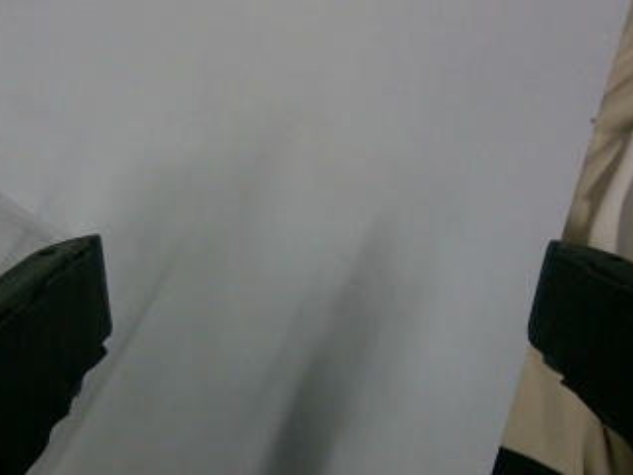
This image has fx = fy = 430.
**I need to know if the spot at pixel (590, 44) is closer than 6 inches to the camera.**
No.

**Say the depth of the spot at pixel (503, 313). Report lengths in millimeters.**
187 millimeters.

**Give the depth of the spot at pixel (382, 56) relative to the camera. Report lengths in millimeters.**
218 millimeters.

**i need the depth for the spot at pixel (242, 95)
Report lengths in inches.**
8.0 inches.

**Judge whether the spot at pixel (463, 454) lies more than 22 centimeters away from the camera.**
No.

